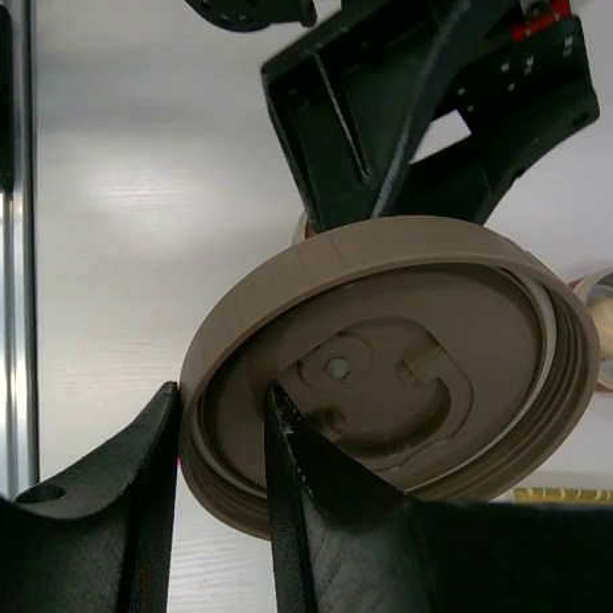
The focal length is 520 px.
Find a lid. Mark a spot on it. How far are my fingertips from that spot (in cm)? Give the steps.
Where the fingertips would meet: pixel (222, 392), depth ≈ 14.9 cm
Lid: pixel (422, 340), depth ≈ 14.1 cm
Forward = object depth − fingertip depth = 14.1 − 14.9 = -0.8 cm
Right of the fingertips ≈ 5.5 cm
Down from the fingertips ≈ -1.5 cm
Distance = √(forward² + right² + down²) = √((-0.8)² + 5.5² + (-1.5)²) = 5.8 cm
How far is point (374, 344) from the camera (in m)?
0.140
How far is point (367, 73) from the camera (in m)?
0.185
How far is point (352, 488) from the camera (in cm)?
7.8
